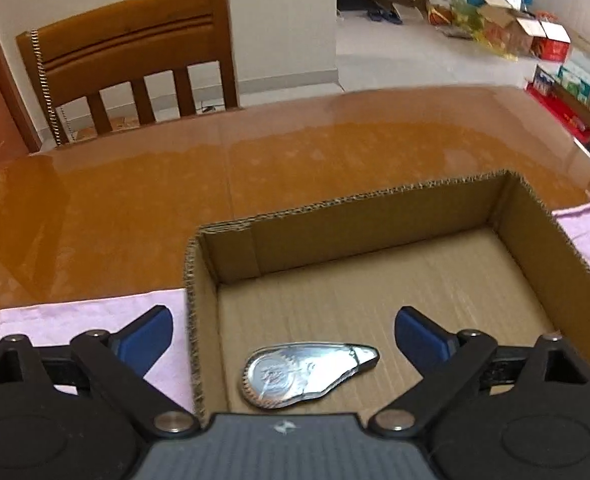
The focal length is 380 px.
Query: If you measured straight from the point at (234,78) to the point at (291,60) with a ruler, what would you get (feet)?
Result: 4.6
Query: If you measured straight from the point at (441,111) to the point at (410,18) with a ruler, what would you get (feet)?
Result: 10.2
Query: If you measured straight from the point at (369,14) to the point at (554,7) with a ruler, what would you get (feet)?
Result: 7.7
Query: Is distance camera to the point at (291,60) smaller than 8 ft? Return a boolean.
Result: True
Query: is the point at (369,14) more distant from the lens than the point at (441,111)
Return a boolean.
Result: True
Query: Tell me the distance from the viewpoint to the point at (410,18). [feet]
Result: 9.3
